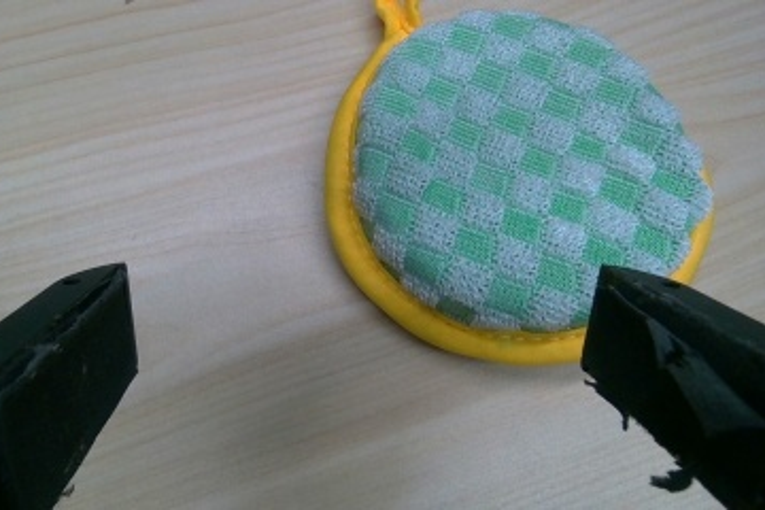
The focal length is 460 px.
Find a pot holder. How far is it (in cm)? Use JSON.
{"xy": [515, 173], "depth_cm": 13.3}
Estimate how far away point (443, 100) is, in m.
0.14
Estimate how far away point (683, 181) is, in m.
0.13
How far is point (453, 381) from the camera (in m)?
0.15
